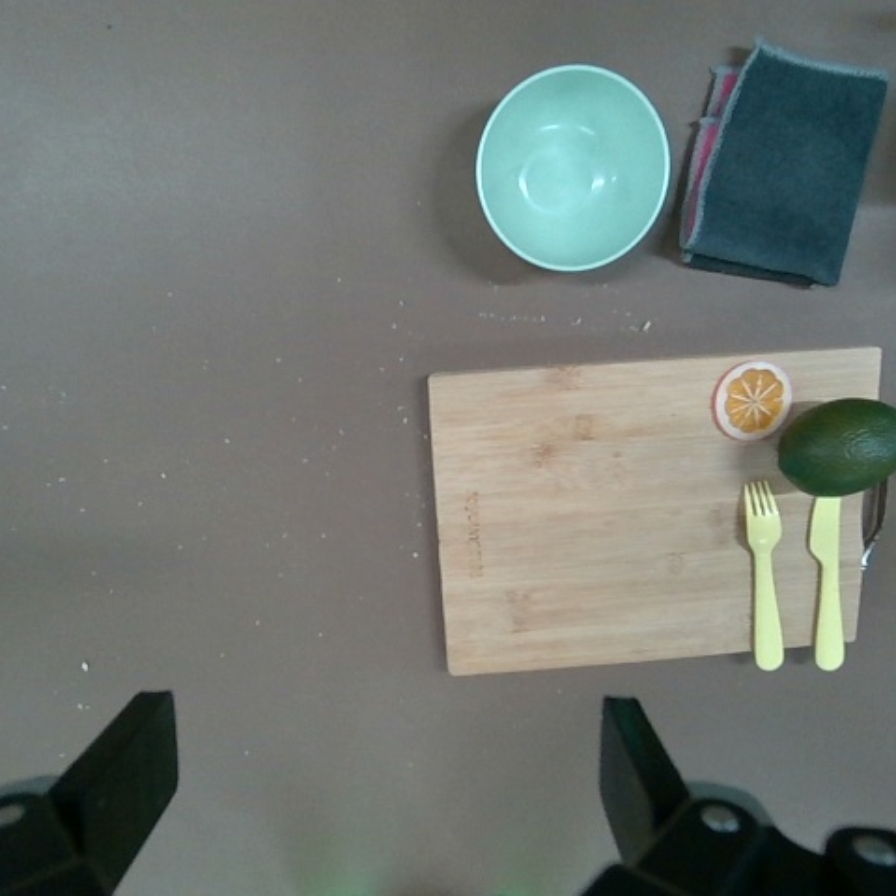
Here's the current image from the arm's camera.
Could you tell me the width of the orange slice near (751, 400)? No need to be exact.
56 mm
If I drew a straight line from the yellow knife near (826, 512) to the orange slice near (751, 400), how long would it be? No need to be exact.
109 mm
